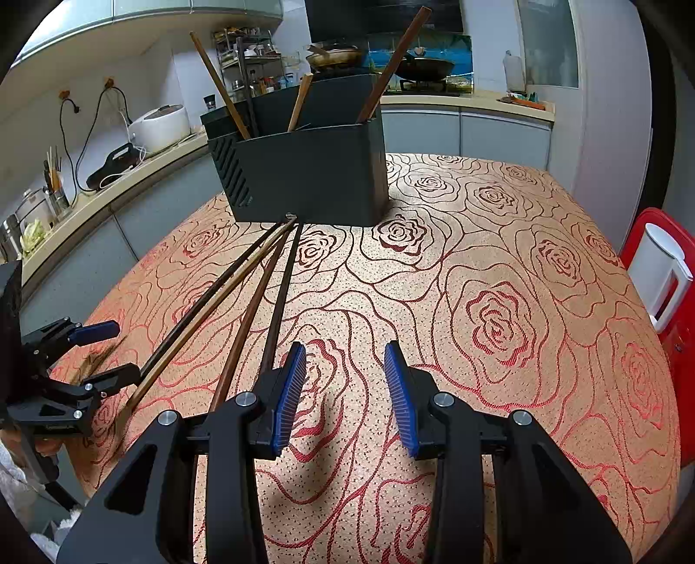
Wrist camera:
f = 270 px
Operator: Work out how far the black chopstick near (282, 286) is from the camera's viewpoint. In millimeters, please. Reply in plain English.
Robot: The z-distance from the camera to the black chopstick near (282, 286) is 229 mm.
Operator: From this vantage point, how far off is the dark utensil holder near (313, 174)? In millimeters, please. Reply in plain English.
Robot: The estimated depth of the dark utensil holder near (313, 174) from the camera is 266 mm.
Operator: I'm trying to figure out if the spot at (511, 397) or the rice cooker near (159, 126) is closer to the camera. Which? Reply in plain English.
Robot: For the spot at (511, 397) versus the rice cooker near (159, 126), closer to the camera is the spot at (511, 397).
